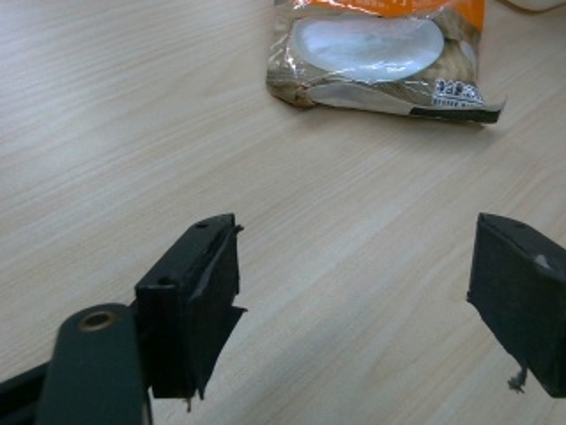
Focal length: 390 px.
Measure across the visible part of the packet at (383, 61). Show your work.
Physical span: about 12.5 cm
Opposite edges: (269, 61), (476, 61)
Span in pixels = 476 - 269 = 207 px
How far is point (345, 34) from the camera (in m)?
0.226
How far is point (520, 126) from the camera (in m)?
0.238
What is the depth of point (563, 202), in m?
0.203
